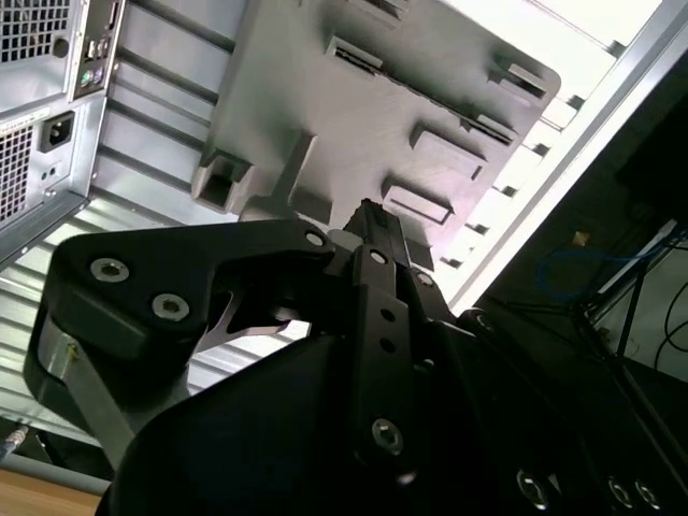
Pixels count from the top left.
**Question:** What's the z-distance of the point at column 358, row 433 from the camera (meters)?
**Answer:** 0.064

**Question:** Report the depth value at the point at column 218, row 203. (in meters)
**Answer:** 0.317

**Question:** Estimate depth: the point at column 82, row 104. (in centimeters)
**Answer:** 28.3

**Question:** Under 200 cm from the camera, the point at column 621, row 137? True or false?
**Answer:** True

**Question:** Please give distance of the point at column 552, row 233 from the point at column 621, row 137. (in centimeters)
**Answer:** 31.0

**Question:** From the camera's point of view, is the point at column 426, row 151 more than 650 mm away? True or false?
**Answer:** False

